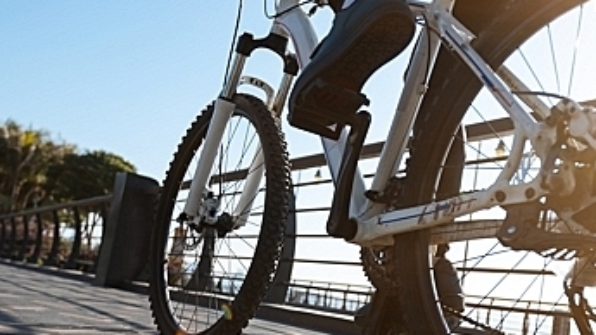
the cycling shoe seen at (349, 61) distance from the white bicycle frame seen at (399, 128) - 0.5ft
